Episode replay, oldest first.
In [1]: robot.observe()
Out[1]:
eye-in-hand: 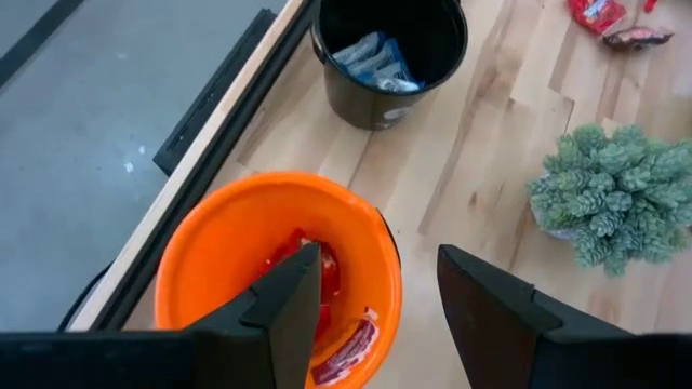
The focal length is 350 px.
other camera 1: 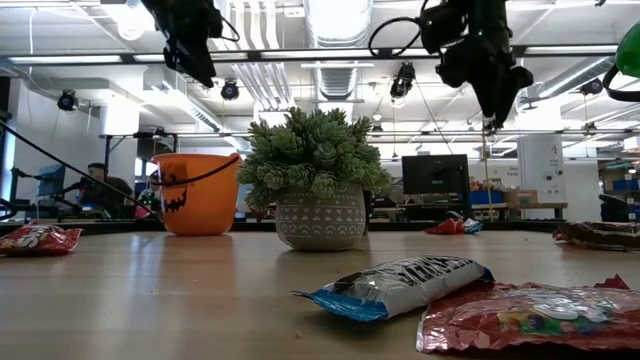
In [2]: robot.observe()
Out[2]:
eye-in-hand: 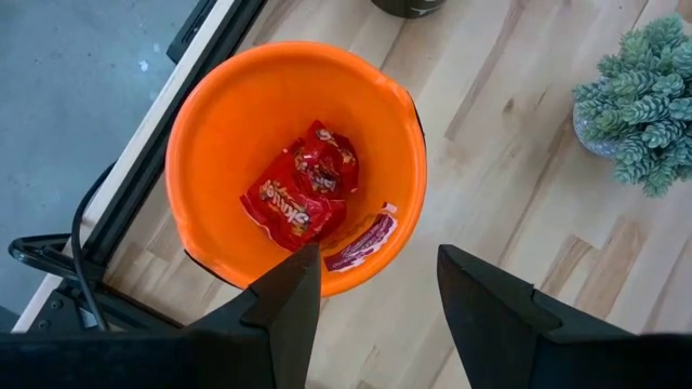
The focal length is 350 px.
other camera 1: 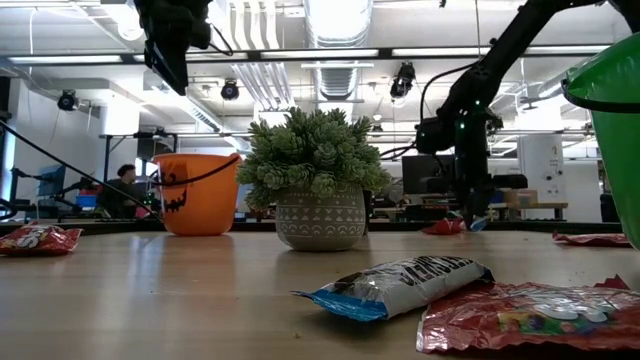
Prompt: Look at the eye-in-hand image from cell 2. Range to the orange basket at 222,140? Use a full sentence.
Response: The camera's distance to the orange basket at 222,140 comes out to 256 mm.

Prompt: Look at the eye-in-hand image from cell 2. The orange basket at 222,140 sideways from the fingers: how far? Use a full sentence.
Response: The side offset from the fingertips to the orange basket at 222,140 works out to 104 mm to the left.

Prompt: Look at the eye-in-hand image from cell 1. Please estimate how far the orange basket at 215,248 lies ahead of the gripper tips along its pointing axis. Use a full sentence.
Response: Projected onto the approach axis, the distance from the fingertips to the orange basket at 215,248 comes to 148 mm.

